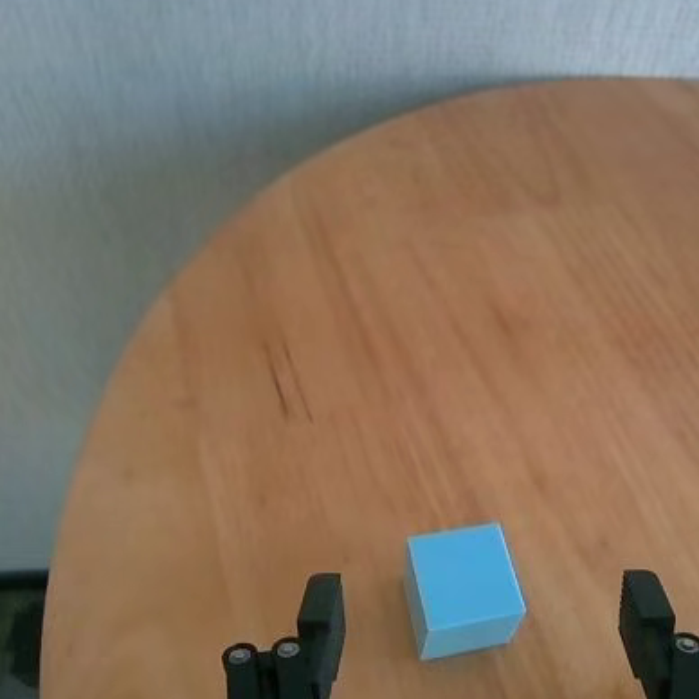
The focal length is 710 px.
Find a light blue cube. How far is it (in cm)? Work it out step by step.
Pixel: (465, 597)
Opposite edges: (452, 530), (475, 649)
Apparent size = √((475 - 452)² + (649 - 530)²) = 121 px
True size ≈ 3.8 cm
Distance from the camera = focal length · true size / apparent size = 710 · 3.8 / 121 = 22.3 cm
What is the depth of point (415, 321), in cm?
31.3
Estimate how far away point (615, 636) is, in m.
0.24
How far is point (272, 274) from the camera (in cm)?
32.3
